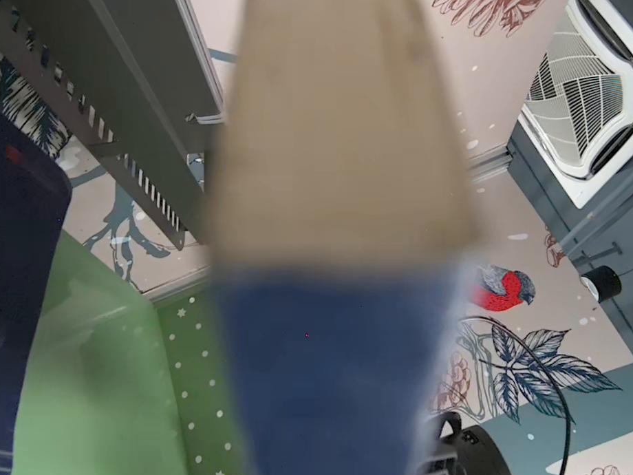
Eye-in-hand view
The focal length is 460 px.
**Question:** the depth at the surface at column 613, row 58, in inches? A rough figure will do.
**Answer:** 80 in

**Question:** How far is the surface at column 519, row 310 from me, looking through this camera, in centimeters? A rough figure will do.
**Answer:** 85 cm

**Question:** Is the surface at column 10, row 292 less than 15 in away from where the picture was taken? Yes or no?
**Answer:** yes

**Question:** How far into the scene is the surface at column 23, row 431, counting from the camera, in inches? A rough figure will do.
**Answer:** 9 in

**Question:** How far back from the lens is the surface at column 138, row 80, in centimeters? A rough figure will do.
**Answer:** 27 cm

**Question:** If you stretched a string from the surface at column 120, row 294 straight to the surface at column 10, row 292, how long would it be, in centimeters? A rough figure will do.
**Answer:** 24 cm

